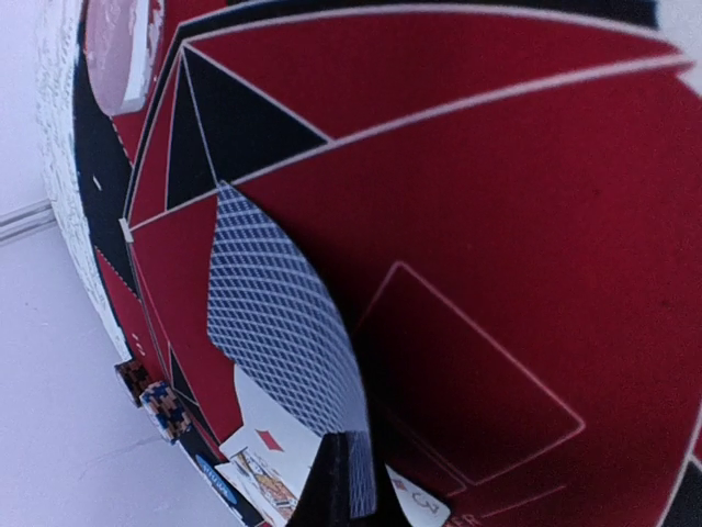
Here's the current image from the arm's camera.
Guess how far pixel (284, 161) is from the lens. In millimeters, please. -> 74 mm
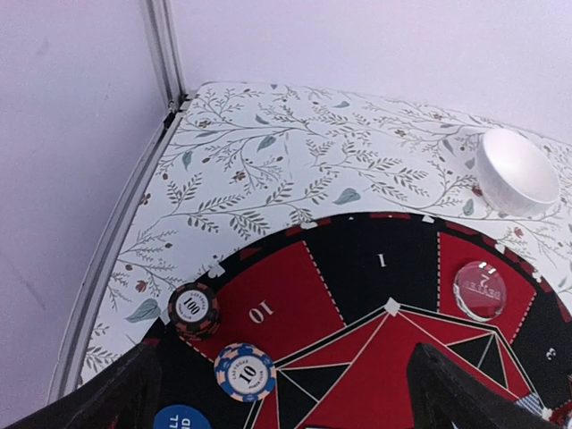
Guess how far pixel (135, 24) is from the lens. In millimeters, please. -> 314 mm
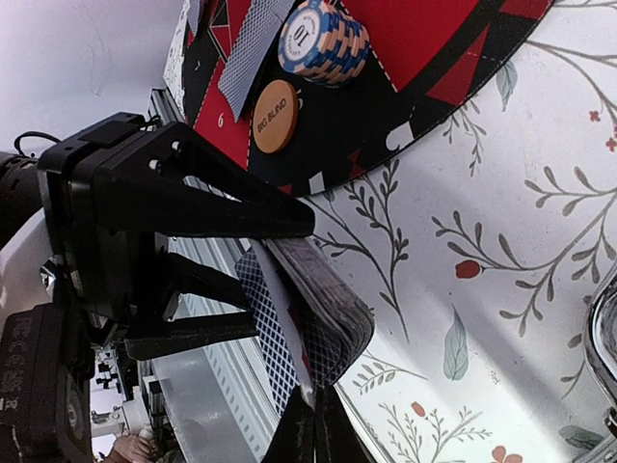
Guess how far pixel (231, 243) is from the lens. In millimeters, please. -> 280 mm
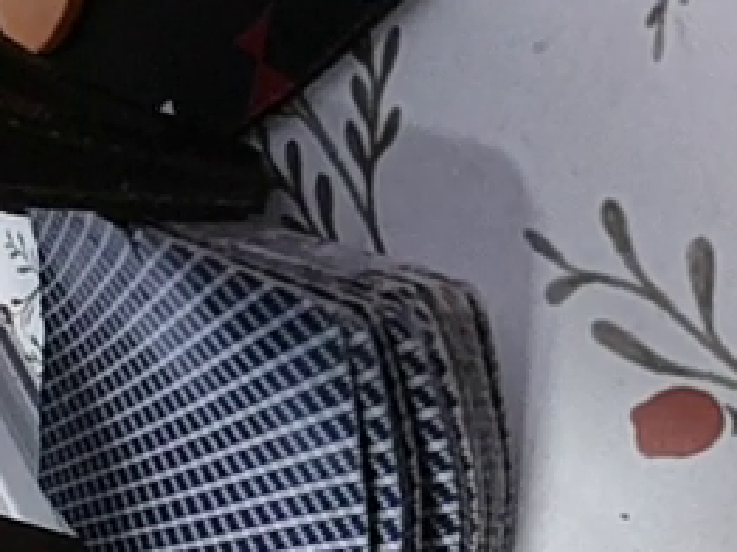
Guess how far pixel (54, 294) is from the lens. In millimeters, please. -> 144 mm
